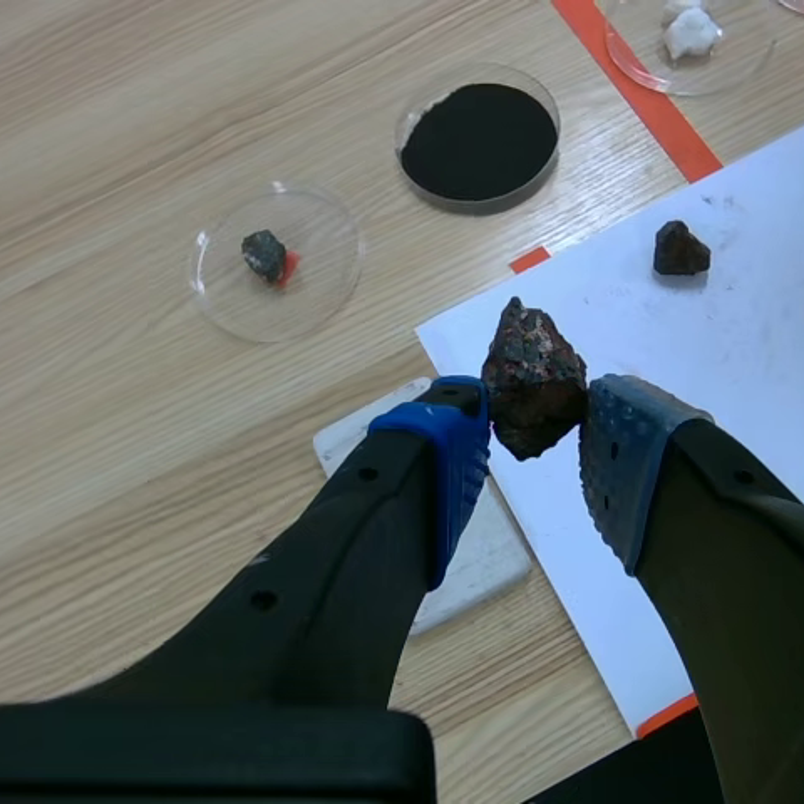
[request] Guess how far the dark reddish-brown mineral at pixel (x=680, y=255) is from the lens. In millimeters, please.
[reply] 302mm.
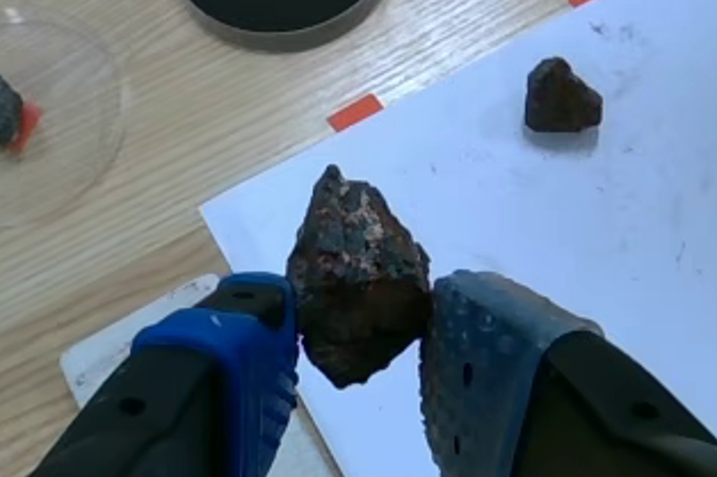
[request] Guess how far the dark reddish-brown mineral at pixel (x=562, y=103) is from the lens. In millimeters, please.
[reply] 301mm.
